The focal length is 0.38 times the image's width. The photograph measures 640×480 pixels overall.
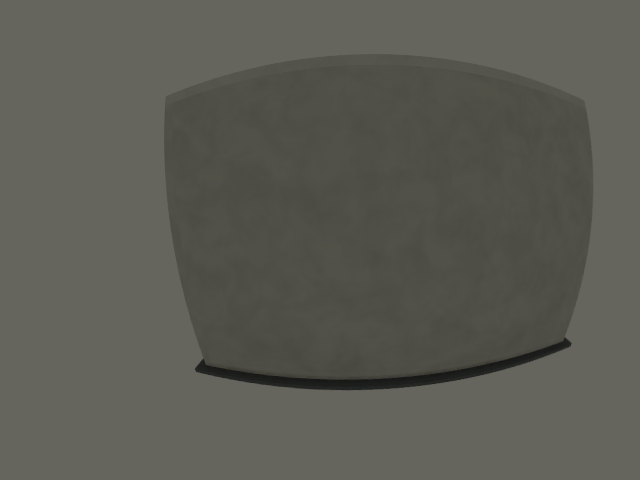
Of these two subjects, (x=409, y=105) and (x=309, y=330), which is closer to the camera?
(x=409, y=105)

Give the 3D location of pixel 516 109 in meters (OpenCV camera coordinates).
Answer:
(1.647, -1.094, 1.342)

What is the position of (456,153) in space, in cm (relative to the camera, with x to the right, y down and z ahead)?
(101.1, -64.1, 151.9)

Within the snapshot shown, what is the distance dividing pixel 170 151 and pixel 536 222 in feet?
10.817

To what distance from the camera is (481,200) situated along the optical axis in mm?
1565

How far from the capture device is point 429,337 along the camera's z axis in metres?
1.858

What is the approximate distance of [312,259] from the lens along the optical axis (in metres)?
1.821

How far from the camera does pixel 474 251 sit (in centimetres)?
165.6

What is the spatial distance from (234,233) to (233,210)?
18.4 centimetres

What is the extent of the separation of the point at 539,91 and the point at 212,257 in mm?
3349

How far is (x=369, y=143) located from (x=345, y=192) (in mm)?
394

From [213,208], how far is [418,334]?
2.023m

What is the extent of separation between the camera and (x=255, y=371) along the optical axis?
7.082ft

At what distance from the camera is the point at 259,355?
209.8 centimetres

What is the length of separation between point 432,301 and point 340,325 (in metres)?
0.787

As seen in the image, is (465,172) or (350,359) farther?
(350,359)

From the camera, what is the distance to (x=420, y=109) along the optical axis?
1.483 meters

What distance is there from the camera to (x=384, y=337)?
6.238 feet

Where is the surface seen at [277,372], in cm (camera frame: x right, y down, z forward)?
(-42.0, 131.0, 212.3)

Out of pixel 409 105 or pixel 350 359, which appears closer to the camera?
pixel 409 105

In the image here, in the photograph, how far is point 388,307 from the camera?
1.837 meters
